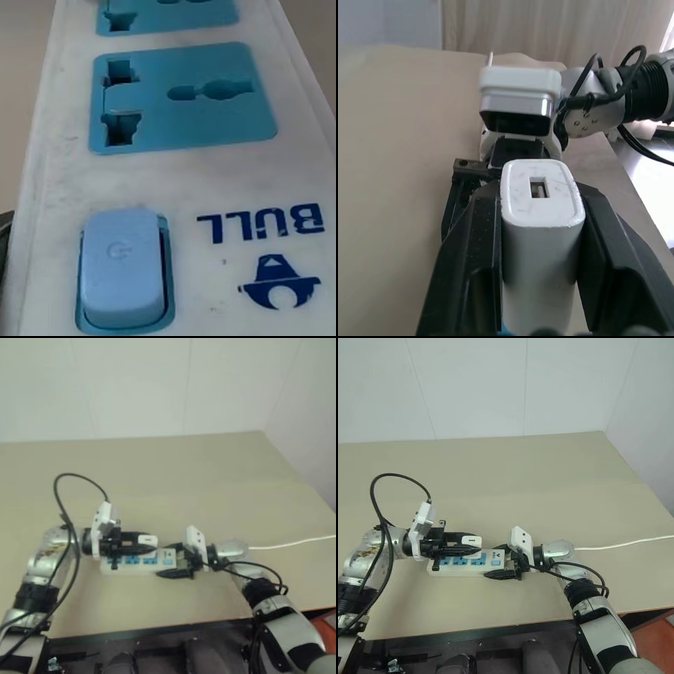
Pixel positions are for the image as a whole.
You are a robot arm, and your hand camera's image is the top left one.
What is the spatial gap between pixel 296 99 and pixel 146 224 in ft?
0.129

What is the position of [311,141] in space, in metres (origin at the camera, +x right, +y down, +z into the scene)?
(0.023, -0.004, 0.086)

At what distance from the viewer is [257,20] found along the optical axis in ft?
0.382

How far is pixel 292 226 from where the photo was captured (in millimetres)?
74

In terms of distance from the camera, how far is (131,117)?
0.094 m

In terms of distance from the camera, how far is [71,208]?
0.257ft

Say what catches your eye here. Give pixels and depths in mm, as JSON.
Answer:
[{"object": "power strip", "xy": [181, 200], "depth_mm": 78}]

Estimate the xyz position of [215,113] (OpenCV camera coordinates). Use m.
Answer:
(0.008, -0.010, 0.093)

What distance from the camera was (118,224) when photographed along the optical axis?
0.073 meters

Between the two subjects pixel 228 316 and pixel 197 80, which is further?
pixel 197 80

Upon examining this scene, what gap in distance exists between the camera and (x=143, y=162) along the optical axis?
85 mm

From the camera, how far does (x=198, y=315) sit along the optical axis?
66 millimetres

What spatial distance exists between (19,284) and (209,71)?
0.055m

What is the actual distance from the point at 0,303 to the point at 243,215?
1.39 inches

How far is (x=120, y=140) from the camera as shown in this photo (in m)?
0.096

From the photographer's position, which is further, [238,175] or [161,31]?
[161,31]
